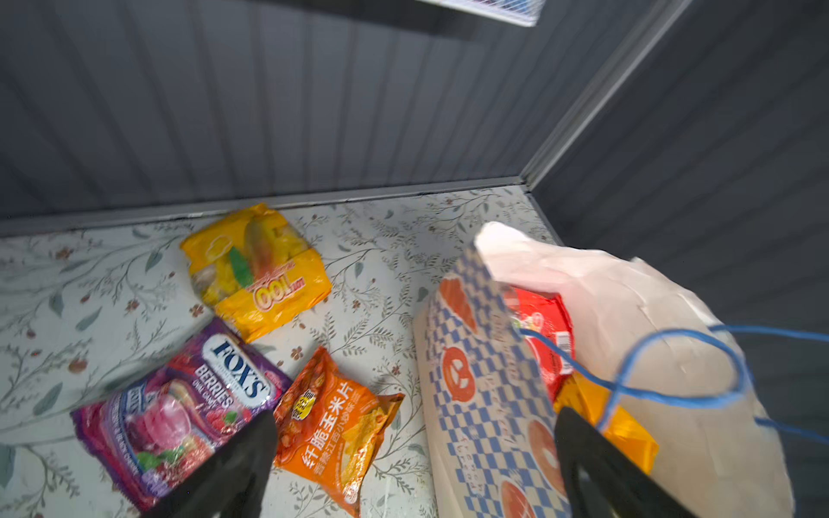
Suppose the frame were flipped horizontally; would the purple packet seen at (x=151, y=432) then be leftward of the red packet seen at (x=539, y=314)?
No
After rotating the picture half a turn, is the red packet seen at (x=539, y=314) on the left or right of the purple packet seen at (x=151, y=432)?
Left
Does dragging the yellow packet seen at (x=257, y=272) rightward take it away from the middle of the image?
No
